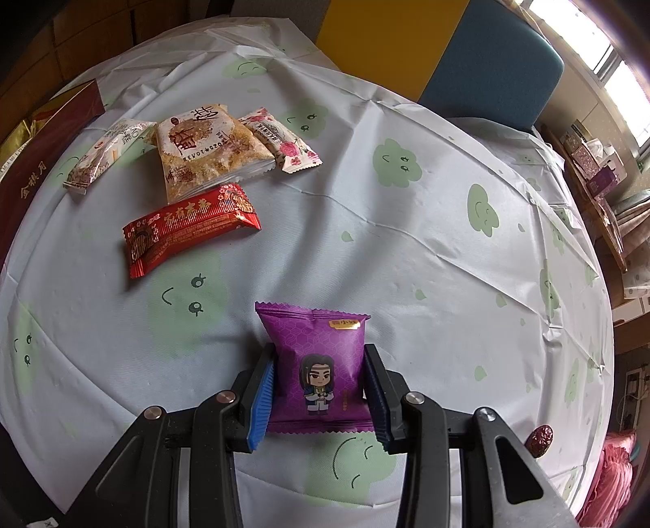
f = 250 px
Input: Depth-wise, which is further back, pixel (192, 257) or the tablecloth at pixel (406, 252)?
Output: The tablecloth at pixel (406, 252)
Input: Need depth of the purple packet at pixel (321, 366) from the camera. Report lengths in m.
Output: 0.099 m
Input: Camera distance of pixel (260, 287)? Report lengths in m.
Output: 0.128 m
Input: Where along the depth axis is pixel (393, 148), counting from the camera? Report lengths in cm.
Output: 19.2 cm
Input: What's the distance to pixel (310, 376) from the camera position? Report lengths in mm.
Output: 98 mm
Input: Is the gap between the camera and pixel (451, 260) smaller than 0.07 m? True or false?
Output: False
